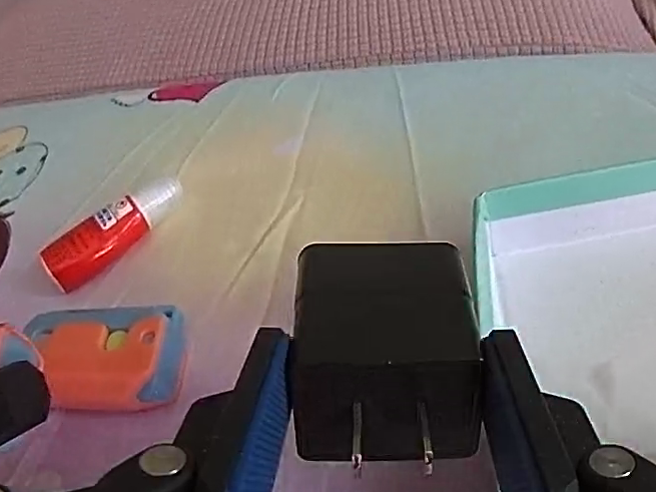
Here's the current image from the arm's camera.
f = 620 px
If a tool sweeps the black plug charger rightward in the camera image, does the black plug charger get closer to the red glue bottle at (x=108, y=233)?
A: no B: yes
A
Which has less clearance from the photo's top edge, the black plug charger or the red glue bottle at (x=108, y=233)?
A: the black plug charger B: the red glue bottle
B
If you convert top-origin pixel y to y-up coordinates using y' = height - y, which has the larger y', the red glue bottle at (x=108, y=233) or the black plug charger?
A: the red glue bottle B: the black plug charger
A
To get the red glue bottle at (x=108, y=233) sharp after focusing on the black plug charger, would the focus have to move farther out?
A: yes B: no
A
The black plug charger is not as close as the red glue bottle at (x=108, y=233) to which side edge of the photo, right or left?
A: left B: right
A
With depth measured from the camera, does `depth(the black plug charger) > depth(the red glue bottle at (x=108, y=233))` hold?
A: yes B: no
B
